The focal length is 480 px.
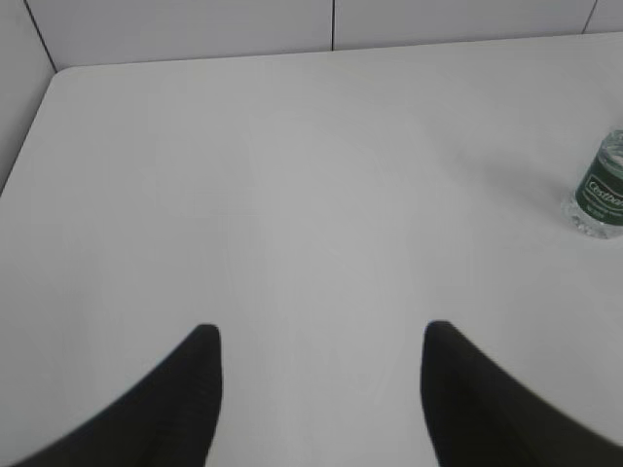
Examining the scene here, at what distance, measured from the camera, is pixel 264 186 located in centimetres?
51.5

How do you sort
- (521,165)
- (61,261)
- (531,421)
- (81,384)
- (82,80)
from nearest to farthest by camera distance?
(531,421) → (81,384) → (61,261) → (521,165) → (82,80)

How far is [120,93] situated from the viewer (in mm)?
628

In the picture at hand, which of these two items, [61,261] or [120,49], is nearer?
[61,261]

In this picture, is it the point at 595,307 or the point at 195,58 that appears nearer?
the point at 595,307

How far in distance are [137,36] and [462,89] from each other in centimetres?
44.4

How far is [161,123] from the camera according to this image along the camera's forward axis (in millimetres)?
589

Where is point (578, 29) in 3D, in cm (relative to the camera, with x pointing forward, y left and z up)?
(75.5, -41.7, 29.4)

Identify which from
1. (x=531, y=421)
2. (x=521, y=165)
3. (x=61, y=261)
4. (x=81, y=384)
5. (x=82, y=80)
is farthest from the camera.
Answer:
(x=82, y=80)

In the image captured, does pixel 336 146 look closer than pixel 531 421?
No

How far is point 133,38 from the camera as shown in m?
0.652

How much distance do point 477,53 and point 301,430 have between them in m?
0.599

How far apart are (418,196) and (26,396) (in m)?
0.389

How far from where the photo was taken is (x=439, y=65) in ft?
2.267

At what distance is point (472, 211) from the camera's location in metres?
0.492

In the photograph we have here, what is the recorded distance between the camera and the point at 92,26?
632 millimetres

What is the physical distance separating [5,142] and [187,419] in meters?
0.566

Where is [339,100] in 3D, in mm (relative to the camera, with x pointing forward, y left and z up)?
(628, -36, 153)

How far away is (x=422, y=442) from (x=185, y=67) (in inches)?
22.04

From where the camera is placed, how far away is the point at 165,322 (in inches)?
15.81

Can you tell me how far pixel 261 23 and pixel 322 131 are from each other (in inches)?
7.91

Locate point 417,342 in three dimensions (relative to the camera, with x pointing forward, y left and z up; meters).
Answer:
(0.391, -0.086, -0.102)

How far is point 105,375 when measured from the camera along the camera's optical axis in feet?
1.214
